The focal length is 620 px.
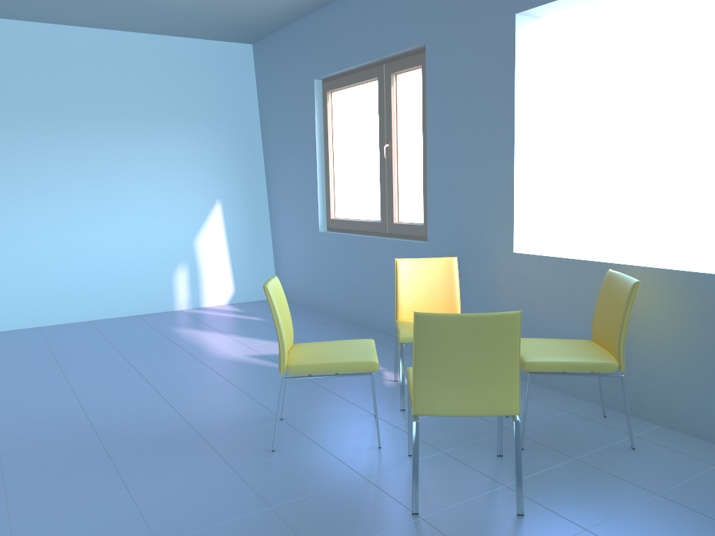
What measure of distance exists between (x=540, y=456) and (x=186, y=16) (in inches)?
172

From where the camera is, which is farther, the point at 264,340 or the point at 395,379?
the point at 264,340

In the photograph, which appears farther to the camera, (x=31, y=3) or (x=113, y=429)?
(x=31, y=3)

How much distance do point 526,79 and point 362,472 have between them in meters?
2.23

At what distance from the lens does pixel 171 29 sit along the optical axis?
546cm

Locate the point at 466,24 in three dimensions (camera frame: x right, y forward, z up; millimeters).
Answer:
(630, 3570, 1407)

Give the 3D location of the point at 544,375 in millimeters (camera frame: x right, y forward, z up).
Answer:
(761, 2522, -437)

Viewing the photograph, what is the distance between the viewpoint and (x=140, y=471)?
8.09 feet

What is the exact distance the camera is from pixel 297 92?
5400mm

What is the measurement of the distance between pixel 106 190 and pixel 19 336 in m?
1.39

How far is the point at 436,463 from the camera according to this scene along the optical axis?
8.09 ft

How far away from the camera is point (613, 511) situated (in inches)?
81.9

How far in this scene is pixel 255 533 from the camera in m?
2.00

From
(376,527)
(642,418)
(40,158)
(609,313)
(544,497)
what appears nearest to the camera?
(376,527)

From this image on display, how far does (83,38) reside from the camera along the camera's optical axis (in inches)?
208

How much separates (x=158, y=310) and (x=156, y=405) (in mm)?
2534

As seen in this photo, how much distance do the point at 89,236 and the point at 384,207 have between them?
8.49 ft

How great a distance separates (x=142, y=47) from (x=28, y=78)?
3.30 feet

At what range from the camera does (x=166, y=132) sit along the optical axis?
18.5 feet

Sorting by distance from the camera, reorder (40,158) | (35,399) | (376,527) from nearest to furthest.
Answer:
1. (376,527)
2. (35,399)
3. (40,158)

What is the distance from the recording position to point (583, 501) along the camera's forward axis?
2.15 meters

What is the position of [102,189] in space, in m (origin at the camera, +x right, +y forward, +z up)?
(-2.20, 5.34, 0.68)

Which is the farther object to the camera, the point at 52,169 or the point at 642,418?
the point at 52,169
